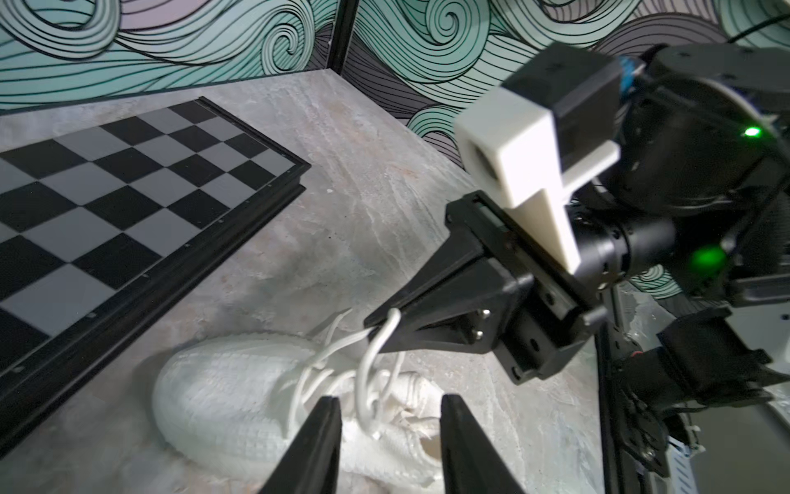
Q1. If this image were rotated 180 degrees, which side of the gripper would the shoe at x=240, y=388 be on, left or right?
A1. Right

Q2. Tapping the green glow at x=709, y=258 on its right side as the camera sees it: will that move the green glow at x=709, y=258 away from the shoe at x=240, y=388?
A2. No

